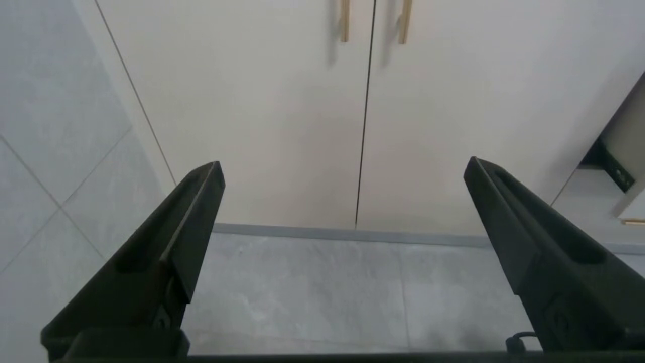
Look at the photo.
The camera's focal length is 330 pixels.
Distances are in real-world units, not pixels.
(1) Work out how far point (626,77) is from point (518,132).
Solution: Approx. 0.153 m
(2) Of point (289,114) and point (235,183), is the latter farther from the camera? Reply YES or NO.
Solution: YES
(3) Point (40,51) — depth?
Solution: Approx. 0.401 m
